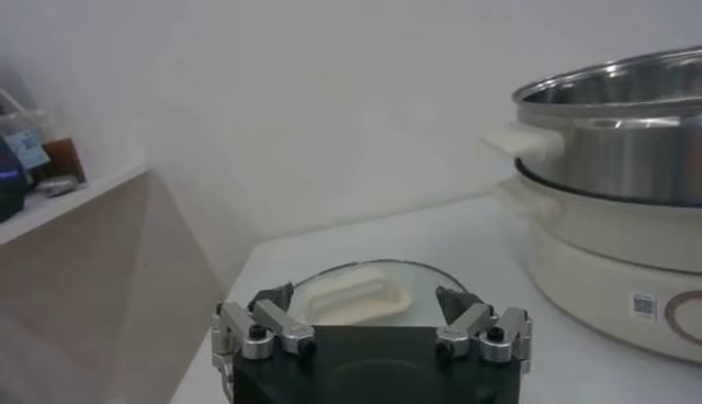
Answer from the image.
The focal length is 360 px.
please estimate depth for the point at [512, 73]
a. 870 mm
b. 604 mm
b. 604 mm

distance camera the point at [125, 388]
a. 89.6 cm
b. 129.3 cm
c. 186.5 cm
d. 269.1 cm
a. 89.6 cm

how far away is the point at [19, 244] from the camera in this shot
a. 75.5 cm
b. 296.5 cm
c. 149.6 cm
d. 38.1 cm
a. 75.5 cm

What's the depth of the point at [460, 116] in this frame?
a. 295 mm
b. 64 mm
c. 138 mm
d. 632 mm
d. 632 mm

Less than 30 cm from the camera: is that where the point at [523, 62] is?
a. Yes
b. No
b. No

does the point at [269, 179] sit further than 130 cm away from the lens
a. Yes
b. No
b. No

